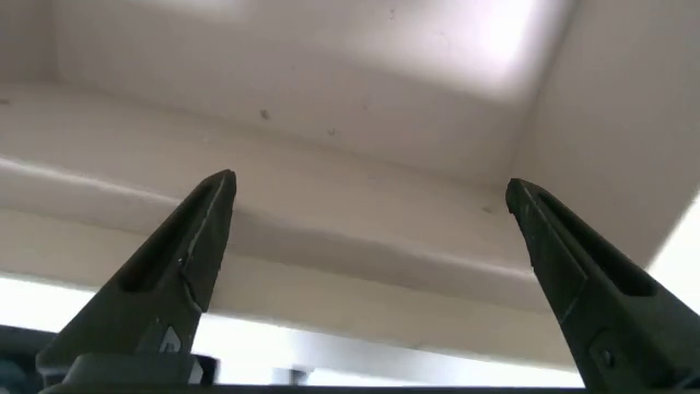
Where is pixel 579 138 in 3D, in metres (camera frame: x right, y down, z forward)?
(0.122, -0.030, 0.185)

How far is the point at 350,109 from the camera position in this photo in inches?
8.77

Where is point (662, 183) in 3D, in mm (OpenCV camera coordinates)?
(124, -5, 138)

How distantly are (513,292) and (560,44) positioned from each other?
0.162 m

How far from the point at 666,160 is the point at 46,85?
303 millimetres

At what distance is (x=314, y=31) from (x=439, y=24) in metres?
0.073

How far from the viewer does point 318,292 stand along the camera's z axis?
0.134 m

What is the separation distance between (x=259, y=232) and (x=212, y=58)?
128 mm

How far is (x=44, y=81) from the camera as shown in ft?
0.650

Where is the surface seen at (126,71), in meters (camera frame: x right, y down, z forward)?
(-0.128, -0.071, 0.204)

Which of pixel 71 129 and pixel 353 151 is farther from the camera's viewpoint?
pixel 353 151

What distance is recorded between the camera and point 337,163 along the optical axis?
0.209m

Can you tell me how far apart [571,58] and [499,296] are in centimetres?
15.1

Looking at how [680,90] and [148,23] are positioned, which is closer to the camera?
[680,90]

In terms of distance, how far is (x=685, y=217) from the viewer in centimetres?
12.8

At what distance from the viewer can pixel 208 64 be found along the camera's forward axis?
0.210 m

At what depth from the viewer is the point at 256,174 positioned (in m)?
0.165

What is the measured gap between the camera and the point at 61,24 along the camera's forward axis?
19.8 cm

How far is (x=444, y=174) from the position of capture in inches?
9.36

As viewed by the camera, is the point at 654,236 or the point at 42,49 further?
the point at 42,49

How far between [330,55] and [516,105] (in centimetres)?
12.2
